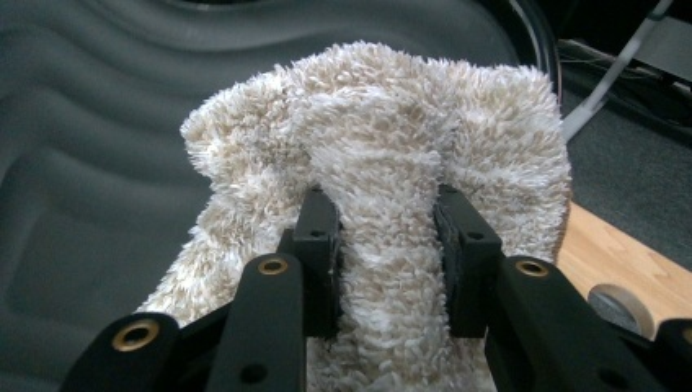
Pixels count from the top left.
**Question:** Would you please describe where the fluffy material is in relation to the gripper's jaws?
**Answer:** Part of the fluffy material is between the gripper's two black jaws.

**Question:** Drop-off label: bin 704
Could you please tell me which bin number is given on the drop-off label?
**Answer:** The drop-off label gives bin 704.

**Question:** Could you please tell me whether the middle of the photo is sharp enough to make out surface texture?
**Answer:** Yes, the middle of the photo is sharp enough to show surface texture clearly.

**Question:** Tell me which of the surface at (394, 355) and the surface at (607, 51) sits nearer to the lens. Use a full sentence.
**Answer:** In this photo, of the surface at (394, 355) and the surface at (607, 51), the one closer to the camera is the surface at (394, 355).

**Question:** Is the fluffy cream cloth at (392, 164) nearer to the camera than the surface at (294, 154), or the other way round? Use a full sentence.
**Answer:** Looking at the surface at (294, 154) and the fluffy cream cloth at (392, 164), the camera sits closer to the fluffy cream cloth at (392, 164).

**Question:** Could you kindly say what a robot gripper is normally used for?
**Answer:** Grasping and holding objects.

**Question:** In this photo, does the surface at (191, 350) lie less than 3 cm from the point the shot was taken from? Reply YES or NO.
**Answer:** NO

